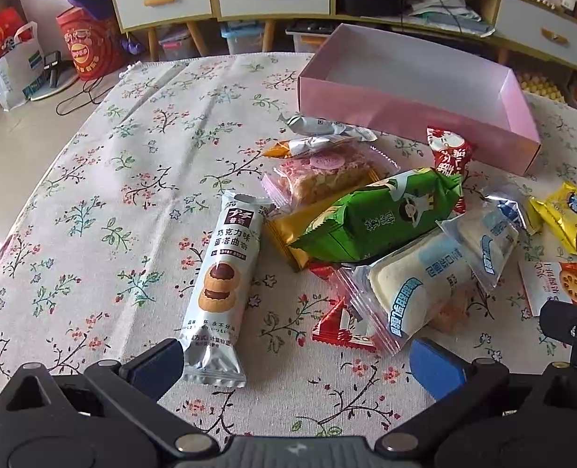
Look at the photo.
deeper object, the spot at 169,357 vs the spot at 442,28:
The spot at 442,28
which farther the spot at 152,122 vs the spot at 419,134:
The spot at 152,122
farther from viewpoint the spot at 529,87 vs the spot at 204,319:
The spot at 529,87
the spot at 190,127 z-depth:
34 centimetres
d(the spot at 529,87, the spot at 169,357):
143 centimetres
